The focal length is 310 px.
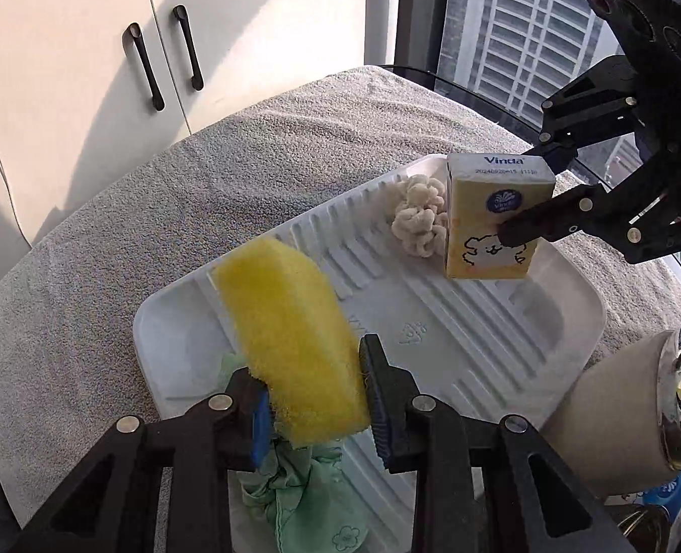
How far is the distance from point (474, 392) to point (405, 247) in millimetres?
108

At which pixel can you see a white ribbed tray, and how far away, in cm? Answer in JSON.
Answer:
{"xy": [488, 347], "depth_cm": 18.7}

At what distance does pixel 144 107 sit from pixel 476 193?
40.1cm

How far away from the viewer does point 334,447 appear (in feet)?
0.425

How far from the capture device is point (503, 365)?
0.180m

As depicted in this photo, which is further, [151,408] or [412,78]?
[412,78]

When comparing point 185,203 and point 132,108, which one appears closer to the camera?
point 185,203

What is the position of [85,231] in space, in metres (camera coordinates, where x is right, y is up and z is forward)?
(-0.255, 0.043, 0.232)

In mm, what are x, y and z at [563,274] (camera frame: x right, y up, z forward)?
(170, 0, 192)

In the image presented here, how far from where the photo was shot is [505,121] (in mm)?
366

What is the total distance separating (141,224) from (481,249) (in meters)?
0.270

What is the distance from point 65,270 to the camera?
0.208 meters

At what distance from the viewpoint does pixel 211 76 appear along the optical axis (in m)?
0.341

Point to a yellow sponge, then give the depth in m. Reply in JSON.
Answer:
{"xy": [295, 342], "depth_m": 0.085}

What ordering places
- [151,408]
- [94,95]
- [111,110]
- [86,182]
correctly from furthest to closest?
[86,182], [111,110], [94,95], [151,408]

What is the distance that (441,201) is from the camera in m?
0.203

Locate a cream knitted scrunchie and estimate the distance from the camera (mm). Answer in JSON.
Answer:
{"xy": [418, 218], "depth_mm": 195}

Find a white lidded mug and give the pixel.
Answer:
(624, 412)

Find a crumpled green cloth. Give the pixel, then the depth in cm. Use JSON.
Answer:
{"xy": [312, 513], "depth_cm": 10.8}

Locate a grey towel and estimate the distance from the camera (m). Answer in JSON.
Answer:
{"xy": [272, 161], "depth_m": 0.279}

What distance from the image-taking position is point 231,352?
0.181 m

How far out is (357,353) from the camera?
10.6 cm

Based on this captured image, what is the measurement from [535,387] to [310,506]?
156 millimetres
